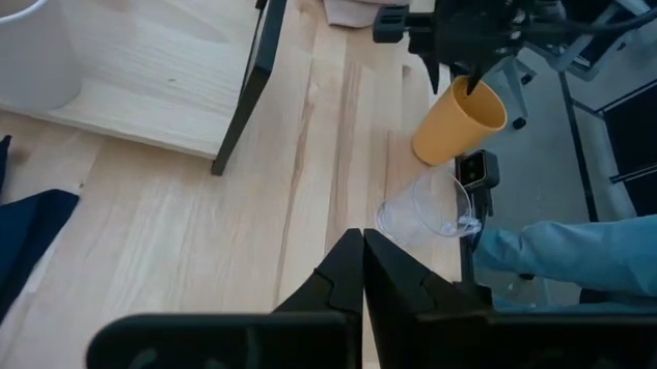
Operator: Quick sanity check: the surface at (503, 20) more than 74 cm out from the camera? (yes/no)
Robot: No.
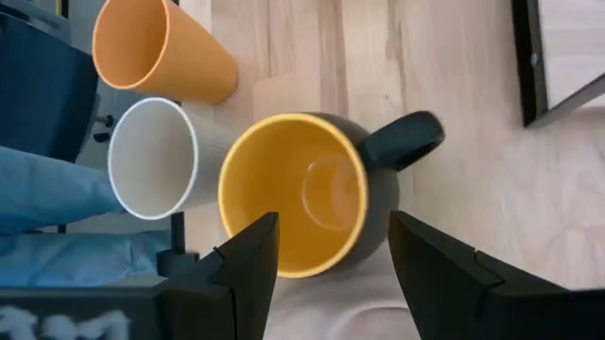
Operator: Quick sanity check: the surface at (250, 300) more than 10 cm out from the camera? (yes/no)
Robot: No.
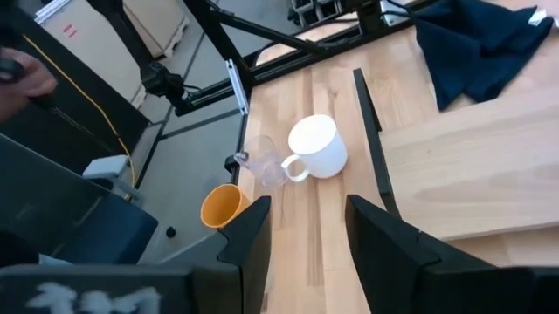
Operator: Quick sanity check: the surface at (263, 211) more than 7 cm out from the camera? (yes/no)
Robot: Yes.
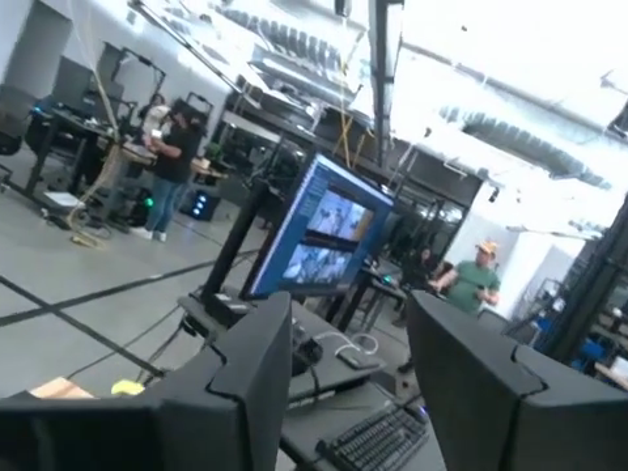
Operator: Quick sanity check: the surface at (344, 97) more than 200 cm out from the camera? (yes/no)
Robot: Yes.
